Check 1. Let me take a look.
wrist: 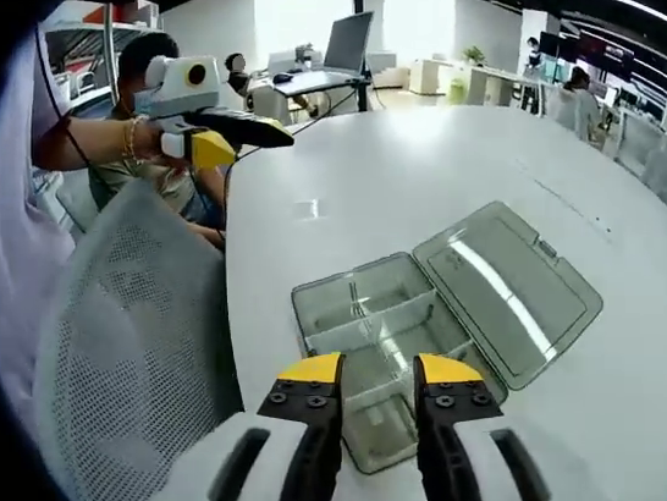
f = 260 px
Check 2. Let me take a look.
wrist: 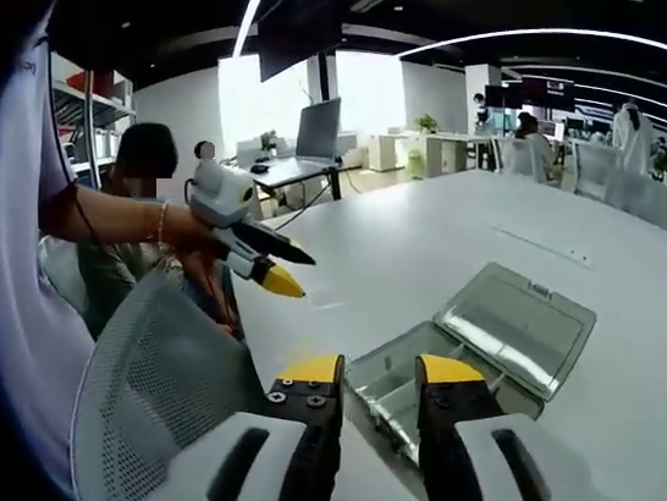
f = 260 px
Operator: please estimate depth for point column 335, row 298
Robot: Depth: 404mm.
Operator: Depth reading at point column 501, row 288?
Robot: Depth: 259mm.
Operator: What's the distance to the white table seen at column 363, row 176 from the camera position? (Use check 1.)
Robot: Roughly 440mm from the viewpoint.
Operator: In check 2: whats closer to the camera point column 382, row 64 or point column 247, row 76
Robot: Point column 247, row 76 is closer.
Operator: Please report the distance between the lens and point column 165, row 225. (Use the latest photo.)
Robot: The camera is 284mm from point column 165, row 225.
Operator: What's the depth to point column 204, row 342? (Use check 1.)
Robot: The depth is 239mm.
